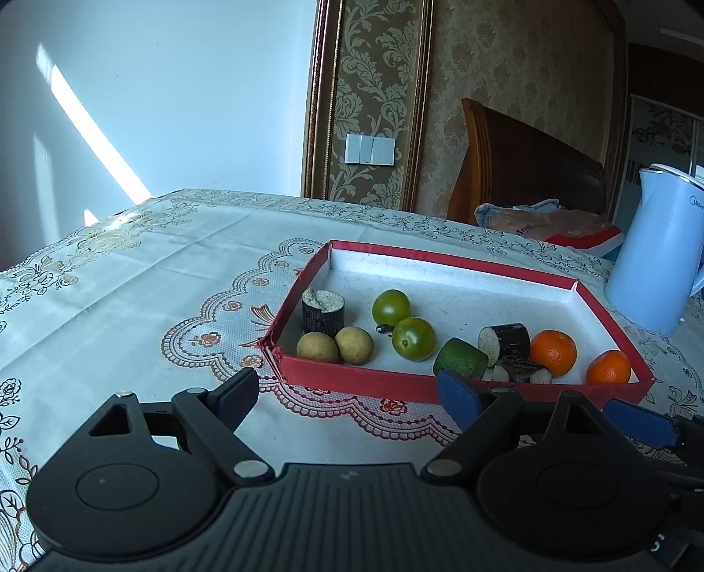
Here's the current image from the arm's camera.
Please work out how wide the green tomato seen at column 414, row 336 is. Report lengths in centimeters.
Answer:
My estimate is 3.3 cm.
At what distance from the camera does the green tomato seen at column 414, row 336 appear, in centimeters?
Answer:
Roughly 23.7 cm from the viewpoint.
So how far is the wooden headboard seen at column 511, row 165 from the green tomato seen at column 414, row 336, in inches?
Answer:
I get 51.1 in.
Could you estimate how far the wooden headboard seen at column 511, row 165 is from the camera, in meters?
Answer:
About 1.204 m from the camera.
